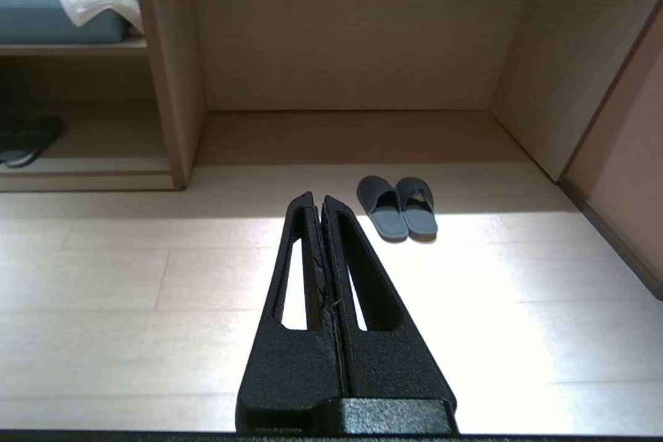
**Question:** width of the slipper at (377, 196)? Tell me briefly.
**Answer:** Maybe 0.098 metres.

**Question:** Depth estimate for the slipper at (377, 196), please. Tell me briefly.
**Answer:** Approximately 1.119 metres.

